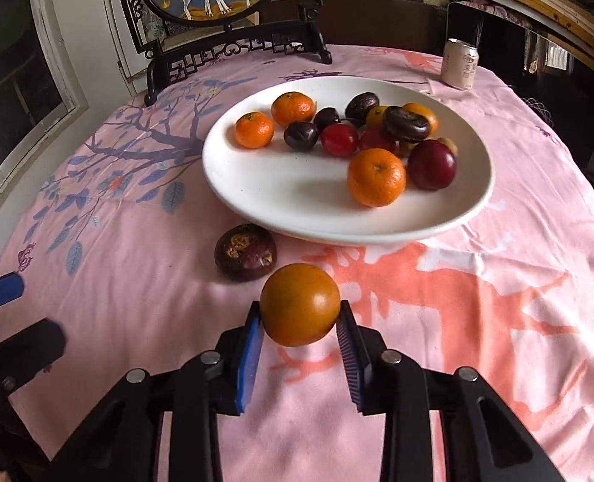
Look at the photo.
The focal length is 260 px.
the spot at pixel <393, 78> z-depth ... 35.2 cm.
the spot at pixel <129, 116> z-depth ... 41.0 cm.
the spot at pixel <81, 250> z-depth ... 19.9 cm.
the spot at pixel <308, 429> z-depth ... 10.9 cm.
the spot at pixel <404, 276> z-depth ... 15.5 cm.
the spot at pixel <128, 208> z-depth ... 22.4 cm.
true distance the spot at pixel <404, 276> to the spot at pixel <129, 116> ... 56.0 cm.
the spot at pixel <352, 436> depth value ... 10.4 cm.
